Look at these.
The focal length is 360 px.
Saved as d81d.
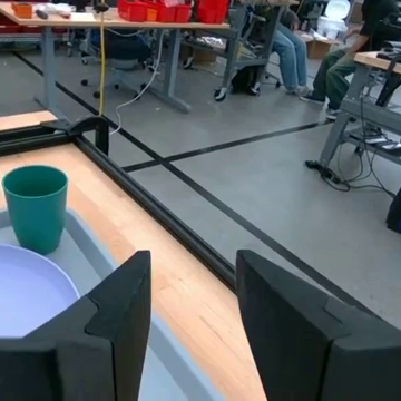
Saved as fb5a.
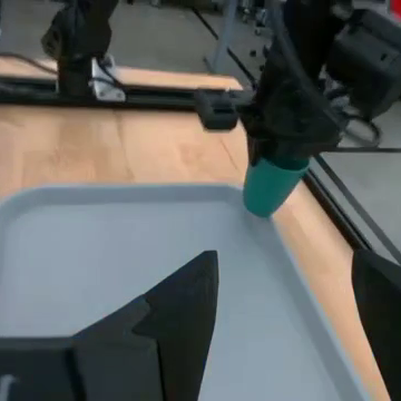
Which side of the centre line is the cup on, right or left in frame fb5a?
right
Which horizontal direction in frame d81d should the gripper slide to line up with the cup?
left
